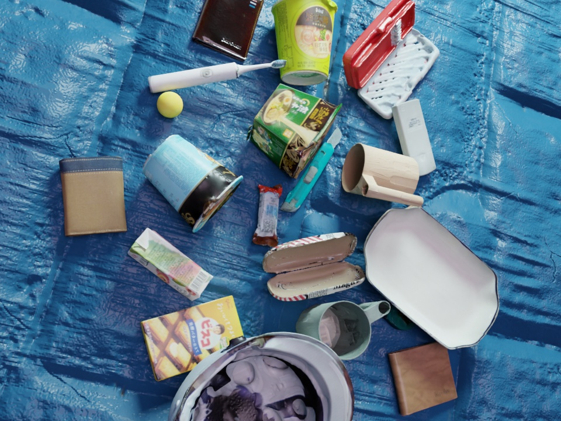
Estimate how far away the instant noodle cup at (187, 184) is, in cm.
80.0
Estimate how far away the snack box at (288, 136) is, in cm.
86.2
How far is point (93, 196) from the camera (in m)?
0.770
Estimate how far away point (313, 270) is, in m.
0.803
